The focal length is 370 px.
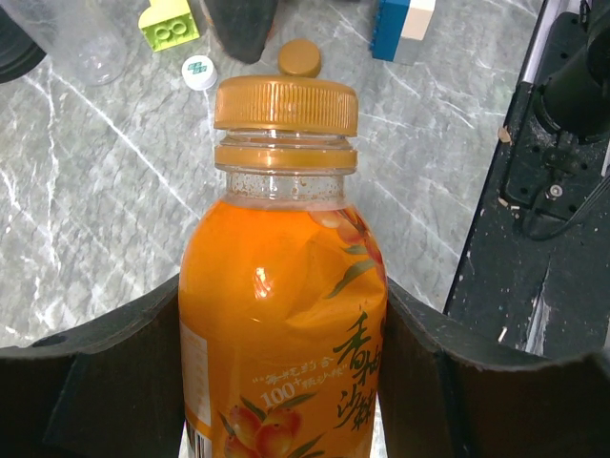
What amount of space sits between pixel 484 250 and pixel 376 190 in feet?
0.325

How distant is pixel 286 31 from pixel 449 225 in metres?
0.238

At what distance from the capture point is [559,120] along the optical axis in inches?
12.00

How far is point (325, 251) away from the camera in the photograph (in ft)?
0.299

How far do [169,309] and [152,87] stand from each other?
0.312 m

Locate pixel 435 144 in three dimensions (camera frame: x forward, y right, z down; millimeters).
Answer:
(325, 115, -76)

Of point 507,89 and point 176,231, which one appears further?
point 507,89

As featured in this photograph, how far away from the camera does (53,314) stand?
0.297 metres

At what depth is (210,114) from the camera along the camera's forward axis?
1.109ft

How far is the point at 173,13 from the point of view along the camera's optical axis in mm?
329

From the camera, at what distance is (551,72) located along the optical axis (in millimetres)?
333

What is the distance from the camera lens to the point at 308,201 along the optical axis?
0.308ft

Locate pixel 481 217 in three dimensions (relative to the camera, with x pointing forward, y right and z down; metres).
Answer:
(0.307, 0.147, -0.012)

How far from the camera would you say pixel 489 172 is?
319 millimetres

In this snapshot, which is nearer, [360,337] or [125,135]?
[360,337]

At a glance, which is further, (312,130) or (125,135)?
(125,135)

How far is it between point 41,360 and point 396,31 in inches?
13.72

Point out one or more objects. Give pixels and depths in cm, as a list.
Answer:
- stubby orange bottle (287, 277): 8.7 cm
- white cap (198, 72): 33.7 cm
- yellow-green block (170, 23): 34.0 cm
